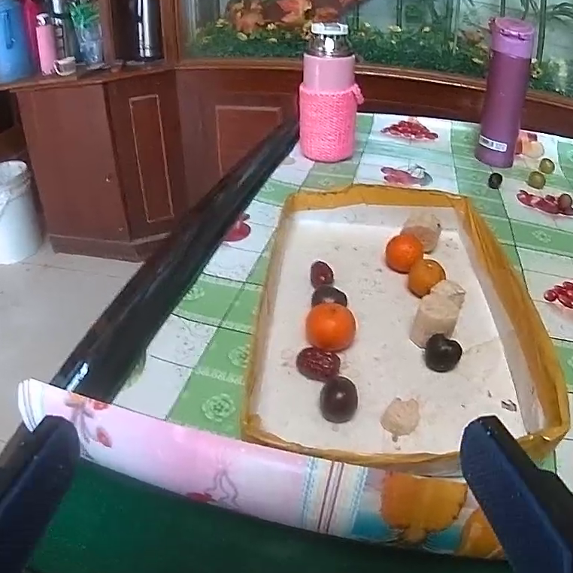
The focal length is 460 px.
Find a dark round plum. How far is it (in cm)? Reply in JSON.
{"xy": [340, 397], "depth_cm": 26.8}
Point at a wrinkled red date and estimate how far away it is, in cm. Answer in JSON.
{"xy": [314, 363], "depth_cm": 29.7}
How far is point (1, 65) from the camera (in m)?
1.385
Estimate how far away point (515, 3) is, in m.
1.096
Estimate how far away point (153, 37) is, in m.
1.437
